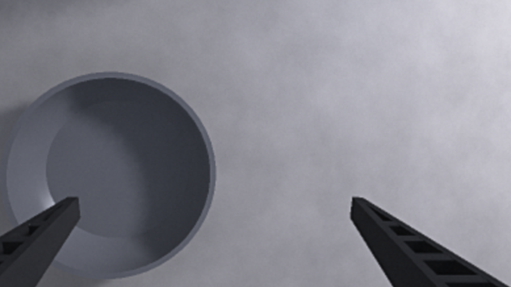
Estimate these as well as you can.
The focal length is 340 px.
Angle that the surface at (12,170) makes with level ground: 82°
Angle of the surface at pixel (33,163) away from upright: 38°
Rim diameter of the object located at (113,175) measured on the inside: 128 millimeters
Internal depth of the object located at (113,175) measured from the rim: 31 millimeters
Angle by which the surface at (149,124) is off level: 0°
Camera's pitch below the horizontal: 75°
